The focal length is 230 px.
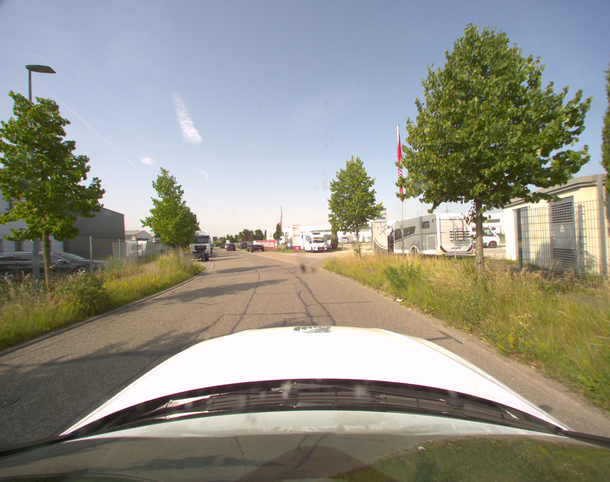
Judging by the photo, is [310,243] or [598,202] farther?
[310,243]

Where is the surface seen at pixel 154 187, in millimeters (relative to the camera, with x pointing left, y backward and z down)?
(8116, -11946, -2711)

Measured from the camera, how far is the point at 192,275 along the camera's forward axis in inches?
476

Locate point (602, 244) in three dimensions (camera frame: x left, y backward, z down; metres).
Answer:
(-7.79, -6.05, 0.13)

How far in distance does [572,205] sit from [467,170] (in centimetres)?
523

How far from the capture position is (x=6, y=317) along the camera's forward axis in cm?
478

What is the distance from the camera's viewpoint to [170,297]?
7.47m

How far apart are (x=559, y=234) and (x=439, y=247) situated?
19.3 ft

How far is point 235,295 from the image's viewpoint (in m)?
7.15

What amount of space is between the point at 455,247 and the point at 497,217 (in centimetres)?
281

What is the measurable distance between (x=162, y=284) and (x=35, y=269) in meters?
4.23

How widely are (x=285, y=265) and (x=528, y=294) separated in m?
13.2

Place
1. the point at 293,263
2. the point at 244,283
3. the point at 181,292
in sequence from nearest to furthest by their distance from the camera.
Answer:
the point at 181,292 → the point at 244,283 → the point at 293,263

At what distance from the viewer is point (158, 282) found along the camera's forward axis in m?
8.94

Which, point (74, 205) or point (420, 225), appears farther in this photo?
point (420, 225)

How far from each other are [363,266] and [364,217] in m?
3.28

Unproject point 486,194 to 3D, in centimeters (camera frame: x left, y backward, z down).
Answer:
(-358, -463, -89)

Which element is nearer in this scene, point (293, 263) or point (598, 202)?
point (598, 202)

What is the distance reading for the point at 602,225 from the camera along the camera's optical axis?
6.06 m

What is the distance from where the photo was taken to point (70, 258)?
9.61 meters

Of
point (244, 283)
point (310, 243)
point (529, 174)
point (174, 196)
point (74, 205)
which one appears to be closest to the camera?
point (529, 174)

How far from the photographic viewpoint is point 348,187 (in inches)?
460

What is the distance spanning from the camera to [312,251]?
30.0 m
